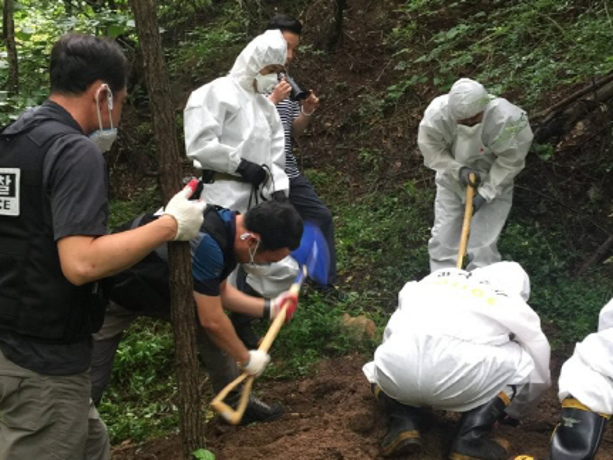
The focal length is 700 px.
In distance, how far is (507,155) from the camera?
5.16 metres

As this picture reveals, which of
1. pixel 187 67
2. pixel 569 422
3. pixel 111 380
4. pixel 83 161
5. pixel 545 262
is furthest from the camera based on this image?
pixel 187 67

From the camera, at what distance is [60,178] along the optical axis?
2.07 metres

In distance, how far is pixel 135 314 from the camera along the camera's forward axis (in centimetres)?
311

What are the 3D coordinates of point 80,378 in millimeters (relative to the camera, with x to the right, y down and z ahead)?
(-749, 490, 2307)

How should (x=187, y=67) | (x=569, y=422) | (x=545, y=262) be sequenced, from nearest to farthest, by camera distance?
(x=569, y=422)
(x=545, y=262)
(x=187, y=67)

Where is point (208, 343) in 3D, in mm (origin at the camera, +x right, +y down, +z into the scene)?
(-483, 561, 3425)

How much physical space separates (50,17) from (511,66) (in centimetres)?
501

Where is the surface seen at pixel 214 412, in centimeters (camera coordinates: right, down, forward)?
(-51, 100, 378)

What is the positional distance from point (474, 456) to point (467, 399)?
245 mm

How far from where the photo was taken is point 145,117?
27.8 ft

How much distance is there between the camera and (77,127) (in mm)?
2250

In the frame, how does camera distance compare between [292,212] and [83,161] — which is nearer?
[83,161]

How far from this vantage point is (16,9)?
5.48 m

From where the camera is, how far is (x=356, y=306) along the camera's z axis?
5.01 meters

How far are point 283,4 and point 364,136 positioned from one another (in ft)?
9.31

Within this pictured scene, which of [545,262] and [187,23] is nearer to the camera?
[545,262]

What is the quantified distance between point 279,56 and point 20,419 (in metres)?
2.82

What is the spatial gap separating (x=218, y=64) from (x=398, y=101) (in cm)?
255

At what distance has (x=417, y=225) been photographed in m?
6.07

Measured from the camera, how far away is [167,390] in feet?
13.7

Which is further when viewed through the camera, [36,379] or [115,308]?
[115,308]

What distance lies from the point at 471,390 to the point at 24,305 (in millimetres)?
1857
